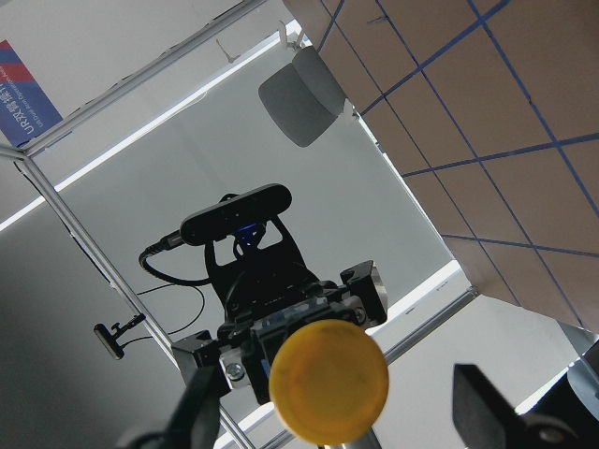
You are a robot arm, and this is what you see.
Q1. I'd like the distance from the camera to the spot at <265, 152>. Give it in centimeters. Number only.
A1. 256.6

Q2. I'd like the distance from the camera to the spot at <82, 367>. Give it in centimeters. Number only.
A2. 245.3

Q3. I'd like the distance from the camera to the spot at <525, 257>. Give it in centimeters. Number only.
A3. 106.0

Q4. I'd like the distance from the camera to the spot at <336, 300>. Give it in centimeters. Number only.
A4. 26.6

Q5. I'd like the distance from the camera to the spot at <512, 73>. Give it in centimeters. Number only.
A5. 71.3

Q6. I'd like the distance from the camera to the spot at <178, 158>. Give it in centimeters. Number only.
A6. 251.8

